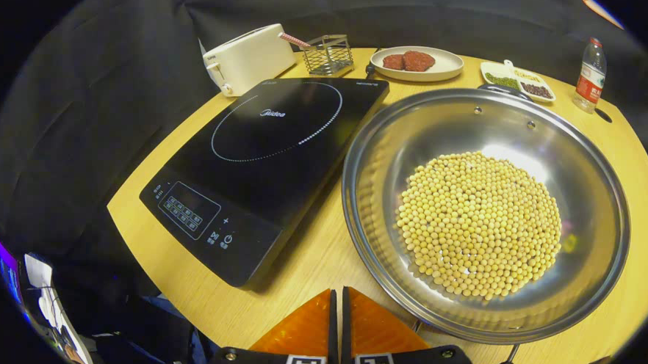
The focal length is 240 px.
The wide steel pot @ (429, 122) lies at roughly 24 centimeters from the camera.
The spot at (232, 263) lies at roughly 18 centimeters from the camera.
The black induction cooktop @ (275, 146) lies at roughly 27 centimeters from the camera.
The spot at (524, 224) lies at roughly 16 centimeters from the camera.
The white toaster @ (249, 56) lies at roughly 45 centimeters from the camera.
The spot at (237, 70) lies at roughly 44 centimeters from the camera.
